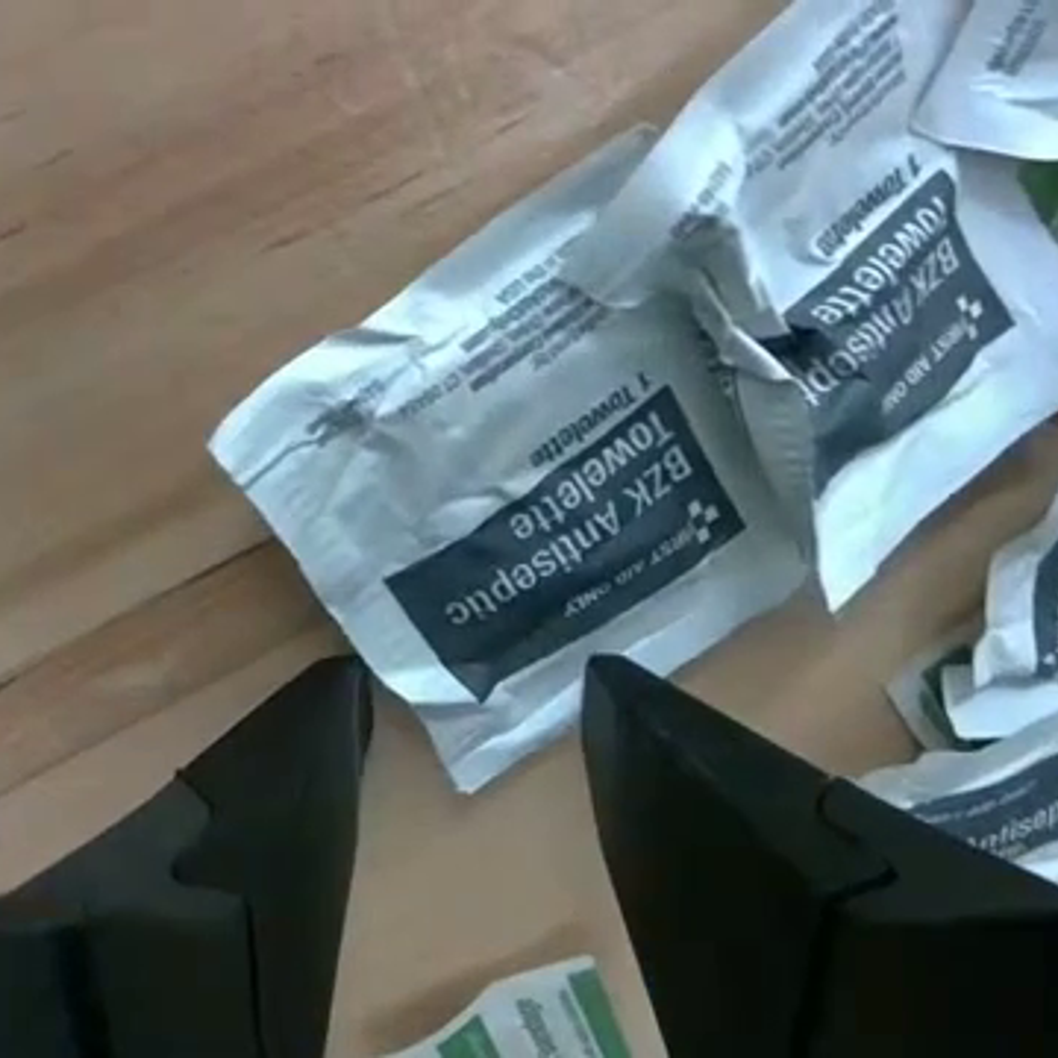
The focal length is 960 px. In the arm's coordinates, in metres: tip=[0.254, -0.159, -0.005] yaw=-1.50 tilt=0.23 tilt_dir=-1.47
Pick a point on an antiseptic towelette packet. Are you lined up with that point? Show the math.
Antiseptic towelette packet: pixel (518, 515)
Where the gripper would land: (479, 703)
Error right in the image ≈ 0.001 m
Error up in the image ≈ 0.025 m
Image right, in the arm's axes = (cos(yaw), sin(yaw)) = (cos(-1.50), sin(-1.50)) = (0.071, -0.997)
Image up, in the arm's axes = (-sin(yaw), cos(yaw)) = (0.997, 0.071)
Move = error right × image right + error up × image up = 0.001 × (0.071, -0.997) + 0.025 × (0.997, 0.071) = (0.025, 0.001) m
Target = tip + move = (0.254, -0.159) + (0.025, 0.001) = (0.279, -0.158) m
Length of the move = √(0.025² + 0.001²) = 0.025 m
Lined up (within 0.02 m)? 0.025 ≥ 0.02, so no
